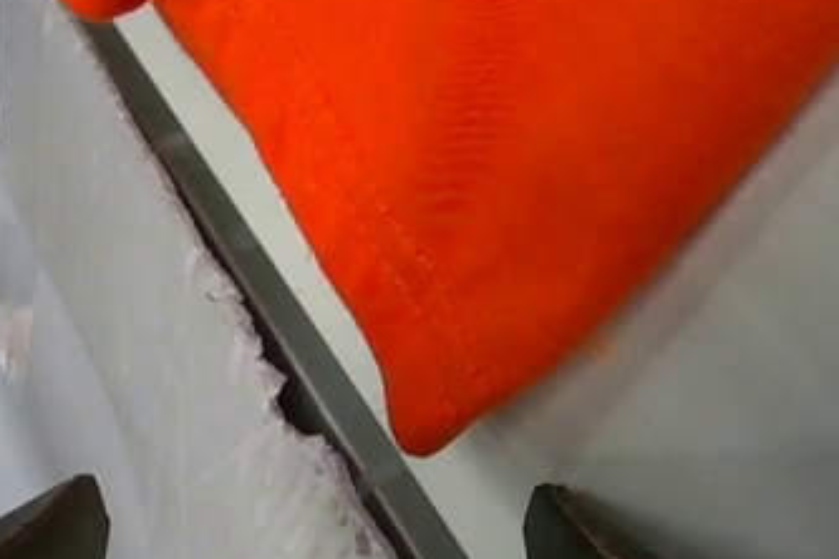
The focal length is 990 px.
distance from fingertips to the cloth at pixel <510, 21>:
7 cm
